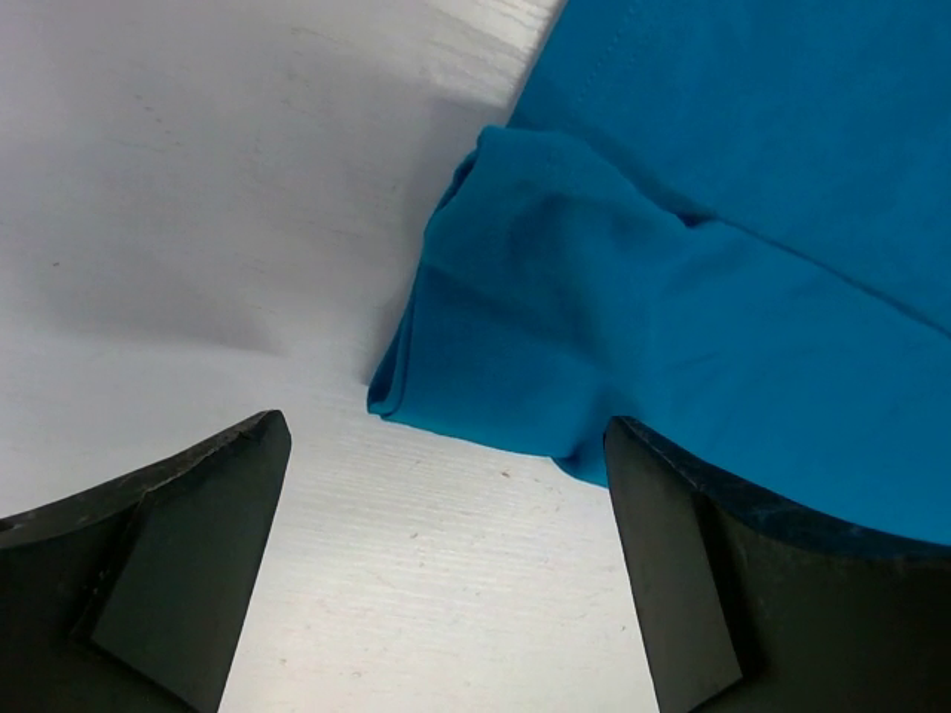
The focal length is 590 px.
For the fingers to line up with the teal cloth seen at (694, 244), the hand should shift 71 mm to the right.
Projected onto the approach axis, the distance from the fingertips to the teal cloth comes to 50 mm.
